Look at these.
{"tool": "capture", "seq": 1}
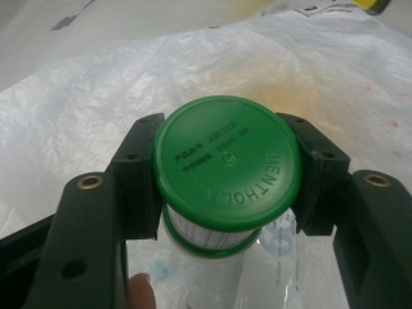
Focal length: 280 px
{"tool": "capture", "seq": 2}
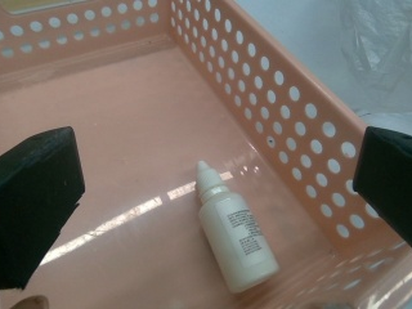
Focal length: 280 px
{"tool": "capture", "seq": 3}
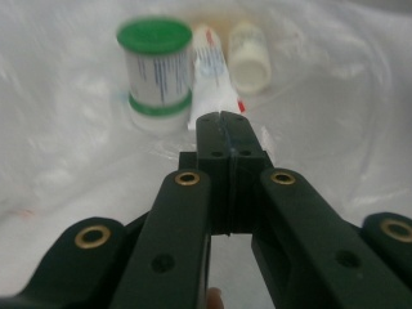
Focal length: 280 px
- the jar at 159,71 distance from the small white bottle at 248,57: 0.086 meters
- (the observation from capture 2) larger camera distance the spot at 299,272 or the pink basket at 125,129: the pink basket at 125,129
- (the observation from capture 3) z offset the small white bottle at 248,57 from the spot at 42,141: 0.054 meters
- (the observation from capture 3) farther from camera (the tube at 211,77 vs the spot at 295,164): the tube at 211,77
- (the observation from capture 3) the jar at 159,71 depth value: 0.157 meters
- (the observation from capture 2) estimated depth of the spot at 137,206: 0.191 meters
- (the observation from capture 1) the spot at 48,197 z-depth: 0.163 meters
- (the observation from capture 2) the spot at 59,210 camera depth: 0.072 meters
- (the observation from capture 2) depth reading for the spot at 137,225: 0.183 meters
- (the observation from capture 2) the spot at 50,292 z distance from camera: 0.159 meters
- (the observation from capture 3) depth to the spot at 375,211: 0.149 meters
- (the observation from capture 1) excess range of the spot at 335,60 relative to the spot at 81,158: 0.060 meters
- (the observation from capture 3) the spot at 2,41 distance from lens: 0.217 meters
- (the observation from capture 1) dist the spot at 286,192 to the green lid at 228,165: 0.015 meters
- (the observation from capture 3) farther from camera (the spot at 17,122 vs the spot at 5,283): the spot at 17,122
